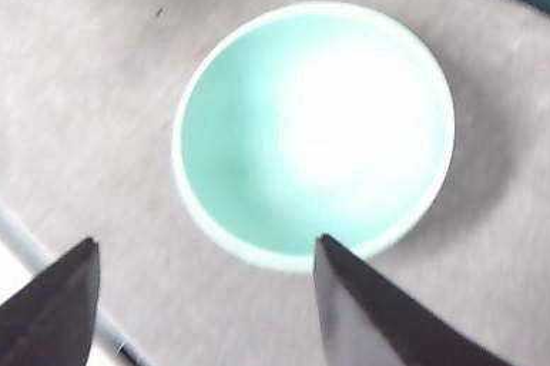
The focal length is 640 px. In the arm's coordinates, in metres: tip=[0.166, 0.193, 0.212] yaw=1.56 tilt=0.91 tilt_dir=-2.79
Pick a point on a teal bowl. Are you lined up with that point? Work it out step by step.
Teal bowl: pixel (314, 127)
Where the gripper would land if it went straight down: (382, 355)
Gap right in the image: about -0.021 m
Gap up in the image: about 0.110 m
Image right, in the arm's axes = (cos(yaw), sin(yaw)) = (cos(1.56), sin(1.56)) = (0.011, 1.000)
Image up, in the arm's axes = (-sin(yaw), cos(yaw)) = (-1.000, 0.011)
Move = gap right * image right + gap up * image up = -0.021 * (0.011, 1.000) + 0.110 * (-1.000, 0.011) = (-0.110, -0.020) m
Target = tip + move = (0.166, 0.193) + (-0.110, -0.020) = (0.056, 0.173) m
Distance to move = sqrt((-0.110)^2 + (-0.020)^2) = 0.112 m
Lined up (within 0.02 m)? 0.112 >= 0.02, so no
